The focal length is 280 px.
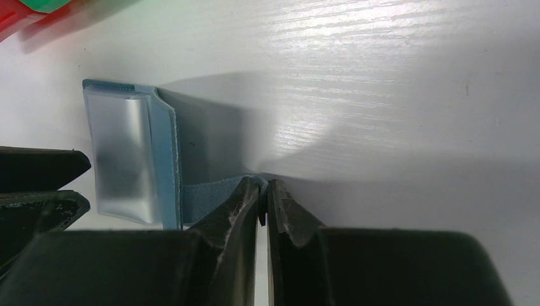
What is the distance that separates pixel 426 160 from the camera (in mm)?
113

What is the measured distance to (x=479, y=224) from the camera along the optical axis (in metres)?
0.11

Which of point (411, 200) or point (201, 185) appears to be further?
point (201, 185)

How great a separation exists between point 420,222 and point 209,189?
4.77 inches

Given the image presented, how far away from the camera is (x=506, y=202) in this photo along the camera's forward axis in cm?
10.3

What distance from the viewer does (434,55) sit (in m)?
0.10

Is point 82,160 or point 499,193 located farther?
point 82,160

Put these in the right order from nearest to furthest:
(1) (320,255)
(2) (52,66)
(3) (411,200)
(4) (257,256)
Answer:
(1) (320,255) → (3) (411,200) → (4) (257,256) → (2) (52,66)

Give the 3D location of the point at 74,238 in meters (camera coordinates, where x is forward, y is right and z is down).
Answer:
(0.033, -0.024, 0.010)

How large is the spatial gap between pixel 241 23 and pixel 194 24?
31 mm

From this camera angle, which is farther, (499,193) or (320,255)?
(499,193)

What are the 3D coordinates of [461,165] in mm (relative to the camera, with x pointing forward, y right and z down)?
(107, 76, 5)

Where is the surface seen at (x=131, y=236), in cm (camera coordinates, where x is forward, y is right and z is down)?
(3.3, -1.7, 1.0)

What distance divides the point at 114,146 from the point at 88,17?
3.74 inches

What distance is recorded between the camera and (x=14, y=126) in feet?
1.04

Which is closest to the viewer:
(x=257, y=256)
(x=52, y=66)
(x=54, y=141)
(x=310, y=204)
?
(x=310, y=204)

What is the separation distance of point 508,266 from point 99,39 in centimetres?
26.6

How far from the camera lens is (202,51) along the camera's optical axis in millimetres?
154

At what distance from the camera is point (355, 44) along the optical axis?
114 millimetres

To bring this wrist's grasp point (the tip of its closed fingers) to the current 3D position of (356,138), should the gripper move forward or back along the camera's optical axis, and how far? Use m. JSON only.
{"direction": "back", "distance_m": 0.025}

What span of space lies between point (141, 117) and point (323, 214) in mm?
128

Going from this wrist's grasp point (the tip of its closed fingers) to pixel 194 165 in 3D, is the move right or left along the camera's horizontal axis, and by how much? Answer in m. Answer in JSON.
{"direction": "left", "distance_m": 0.046}

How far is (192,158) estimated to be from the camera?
0.598 feet

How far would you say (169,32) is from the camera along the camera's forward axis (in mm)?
161

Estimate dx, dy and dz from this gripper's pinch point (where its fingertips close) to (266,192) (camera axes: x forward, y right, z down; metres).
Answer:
(0.002, 0.002, 0.004)

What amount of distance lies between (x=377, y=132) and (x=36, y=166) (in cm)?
21.8

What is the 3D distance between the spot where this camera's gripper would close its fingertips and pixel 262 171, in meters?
0.01
